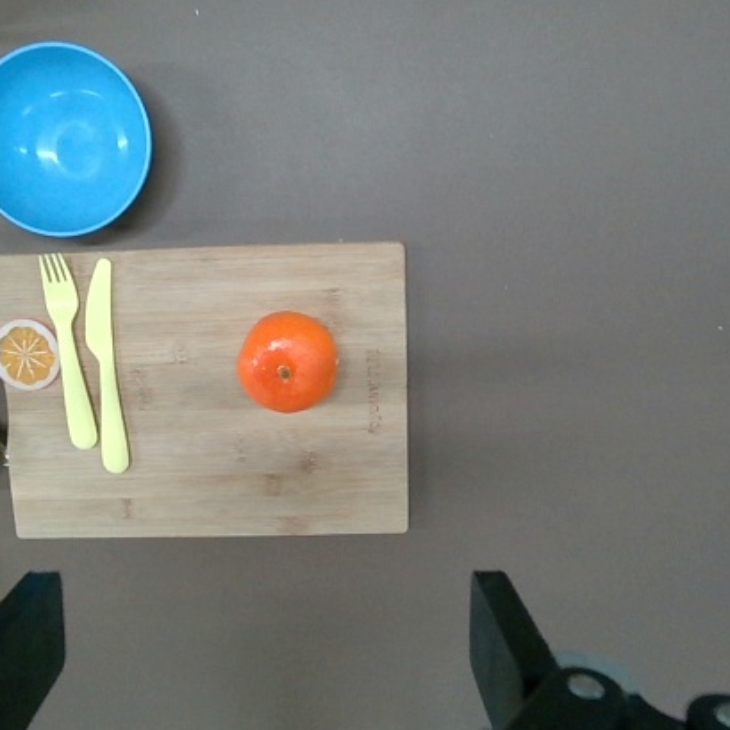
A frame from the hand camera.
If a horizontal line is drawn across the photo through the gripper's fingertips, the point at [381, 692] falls below it.
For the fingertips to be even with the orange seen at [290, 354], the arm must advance 0.323 m.
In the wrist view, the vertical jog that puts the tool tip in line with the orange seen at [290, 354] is 0.014 m up.
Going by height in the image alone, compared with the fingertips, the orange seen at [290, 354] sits higher.
